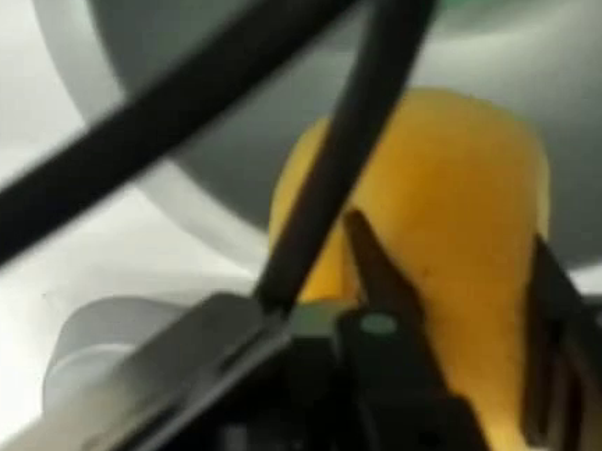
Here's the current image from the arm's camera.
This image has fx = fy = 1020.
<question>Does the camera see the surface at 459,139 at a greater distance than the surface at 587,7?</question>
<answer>No</answer>
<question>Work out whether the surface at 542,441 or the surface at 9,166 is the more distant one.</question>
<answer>The surface at 9,166</answer>
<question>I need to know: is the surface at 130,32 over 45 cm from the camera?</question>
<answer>No</answer>
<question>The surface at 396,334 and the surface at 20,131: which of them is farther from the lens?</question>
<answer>The surface at 20,131</answer>
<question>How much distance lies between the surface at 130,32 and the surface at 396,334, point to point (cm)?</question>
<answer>9.7 cm</answer>
